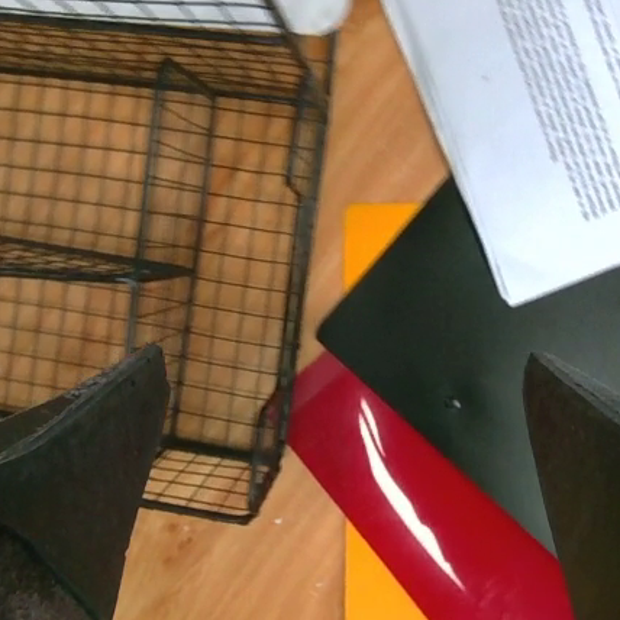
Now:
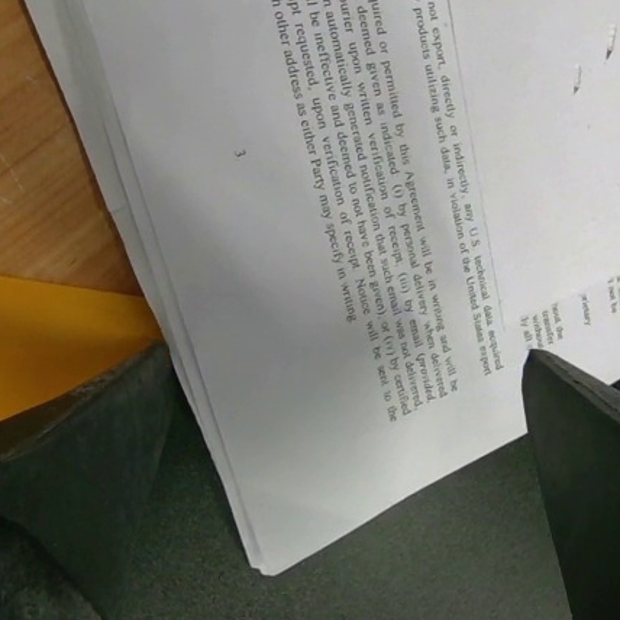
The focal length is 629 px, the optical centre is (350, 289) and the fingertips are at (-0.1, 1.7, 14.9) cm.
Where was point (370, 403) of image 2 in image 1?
[569, 208]
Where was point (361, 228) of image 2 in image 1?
[556, 109]
